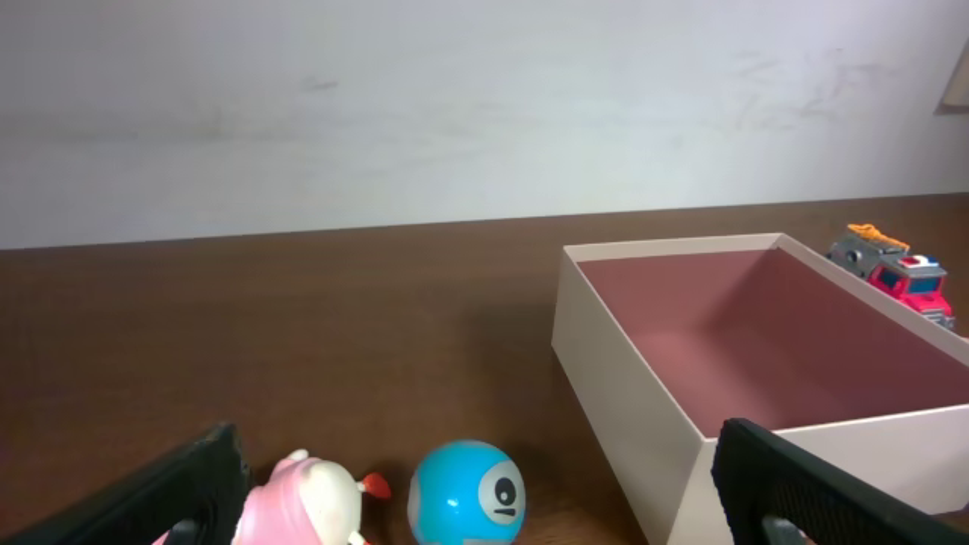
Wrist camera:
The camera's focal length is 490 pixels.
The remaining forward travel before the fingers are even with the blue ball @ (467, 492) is 8.7 centimeters.
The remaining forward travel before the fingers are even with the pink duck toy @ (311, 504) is 8.6 centimeters.
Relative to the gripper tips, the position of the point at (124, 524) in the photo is lower.
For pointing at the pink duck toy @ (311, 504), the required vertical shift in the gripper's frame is down.
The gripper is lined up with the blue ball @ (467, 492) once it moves 0.8 centimeters left and 11.7 centimeters down.
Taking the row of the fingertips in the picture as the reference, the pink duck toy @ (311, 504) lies below it.
